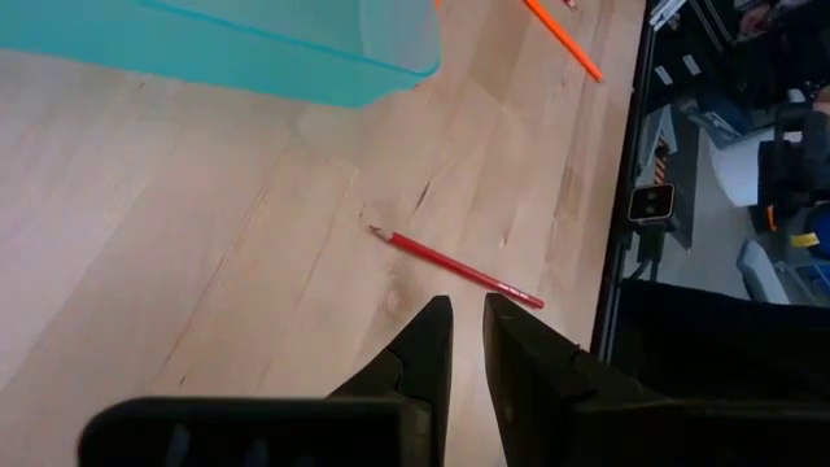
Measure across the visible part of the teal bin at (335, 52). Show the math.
Real size ≈ 18.7 cm
Edges: (46, 53), (438, 53)
Apparent size = 438 - 46 = 392 px
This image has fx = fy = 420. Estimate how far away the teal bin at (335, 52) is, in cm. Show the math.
Distance = focal length * real size / apparent size = 420 * 18.7 / 392 = 20.0 cm
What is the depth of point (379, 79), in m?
0.23
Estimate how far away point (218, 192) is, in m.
0.22
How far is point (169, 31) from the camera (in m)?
0.17
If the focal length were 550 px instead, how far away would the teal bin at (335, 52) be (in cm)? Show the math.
Distance = focal length * real size / apparent size = 550 * 18.7 / 392 = 26.2 cm
